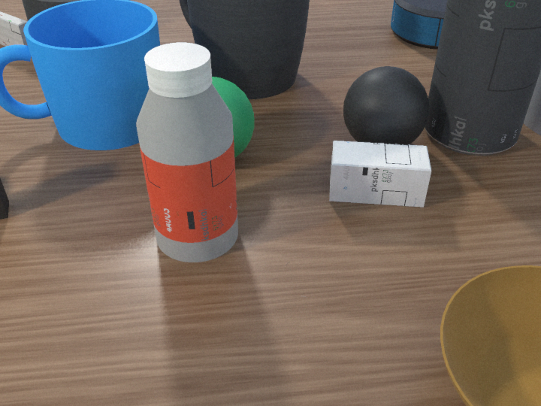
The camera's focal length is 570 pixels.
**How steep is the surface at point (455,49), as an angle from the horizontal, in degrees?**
90 deg

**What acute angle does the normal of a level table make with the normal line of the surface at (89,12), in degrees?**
89 deg

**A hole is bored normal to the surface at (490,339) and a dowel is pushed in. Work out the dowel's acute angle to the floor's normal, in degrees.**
42 deg

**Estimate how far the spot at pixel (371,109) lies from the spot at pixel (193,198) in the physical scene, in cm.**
13.9 cm

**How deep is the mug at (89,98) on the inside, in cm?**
6.9 cm

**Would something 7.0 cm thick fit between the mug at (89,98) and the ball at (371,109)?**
yes

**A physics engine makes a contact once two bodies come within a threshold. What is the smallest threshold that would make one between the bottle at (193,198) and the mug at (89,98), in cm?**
7.9 cm

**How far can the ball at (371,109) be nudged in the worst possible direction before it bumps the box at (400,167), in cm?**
1.3 cm

